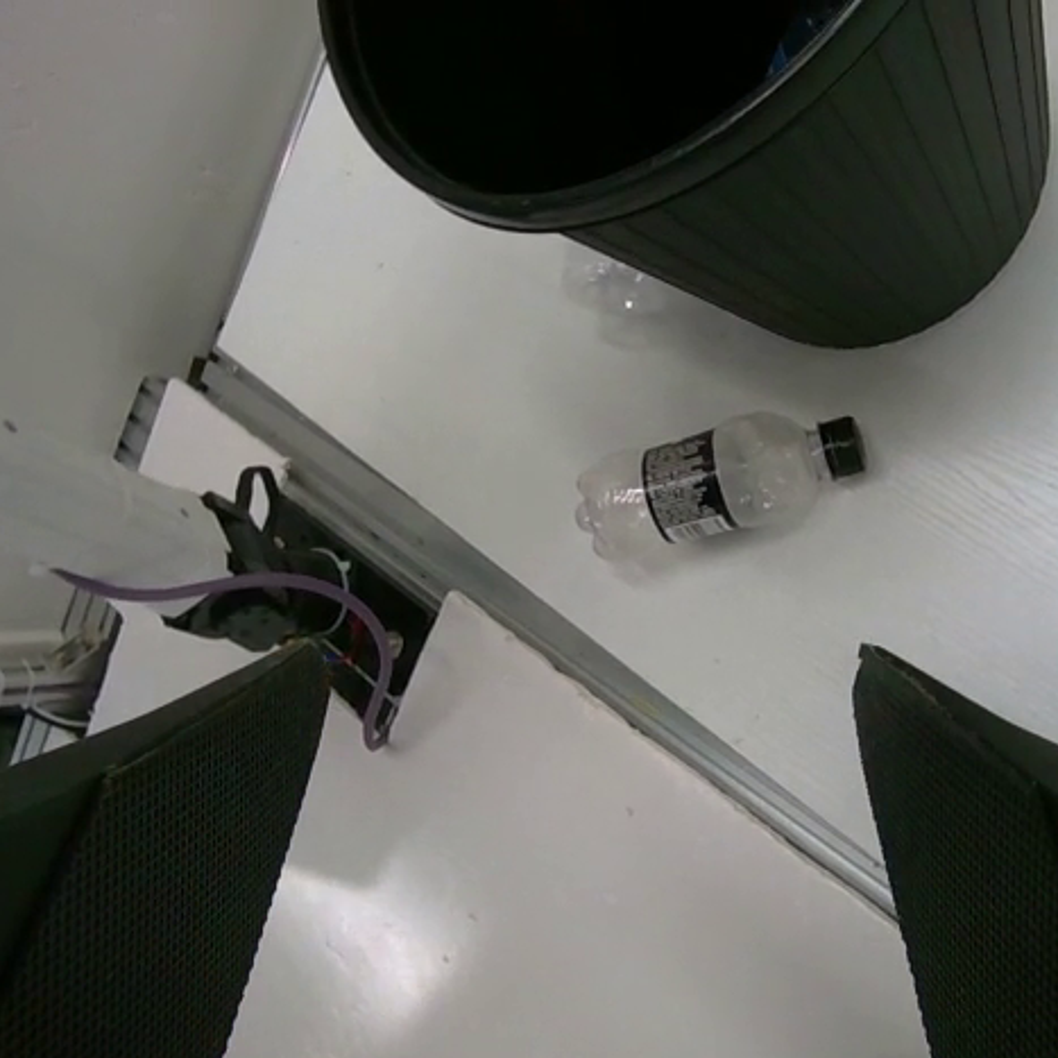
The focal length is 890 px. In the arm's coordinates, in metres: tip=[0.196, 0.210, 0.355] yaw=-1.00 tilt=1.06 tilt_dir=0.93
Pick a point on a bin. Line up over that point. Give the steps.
Bin: pixel (839, 198)
Going straight down, the gripper lands at: (978, 637)
Offset right in the picture ≈ -0.005 m
Offset up in the picture ≈ 0.146 m
Picture right, in the arm's axes = (cos(yaw), sin(yaw)) = (cos(-1.00), sin(-1.00)) = (0.540, -0.841)
Picture up, in the arm's axes = (-sin(yaw), cos(yaw)) = (0.841, 0.540)
Move = offset right × picture right + offset up × picture up = -0.005 × (0.540, -0.841) + 0.146 × (0.841, 0.540) = (0.120, 0.083) m
Goal = tip + move = (0.196, 0.210) + (0.120, 0.083) = (0.316, 0.293) m
Length of the move = √(0.120² + 0.083²) = 0.146 m
Lined up before the move (within 0.02 m)? 0.146 ≥ 0.02, so no
